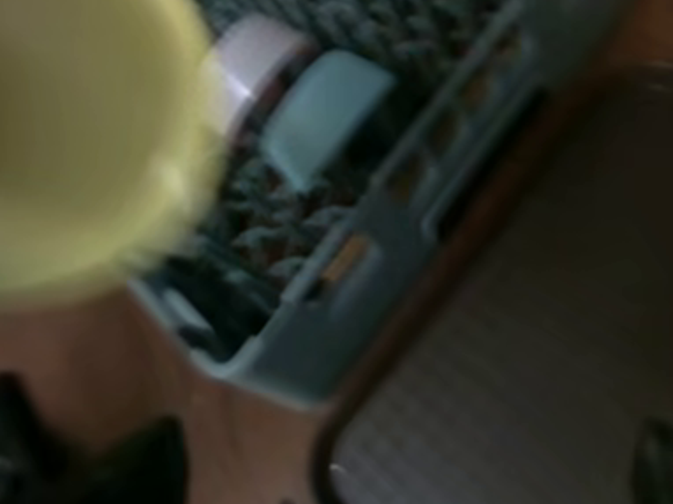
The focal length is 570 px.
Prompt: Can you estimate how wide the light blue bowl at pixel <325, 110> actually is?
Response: 5.6 cm

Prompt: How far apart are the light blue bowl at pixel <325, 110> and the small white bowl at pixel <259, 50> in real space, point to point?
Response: 10.5 cm

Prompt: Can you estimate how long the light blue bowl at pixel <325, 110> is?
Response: 10.1 cm

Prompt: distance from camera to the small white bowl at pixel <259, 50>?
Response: 45.2 cm

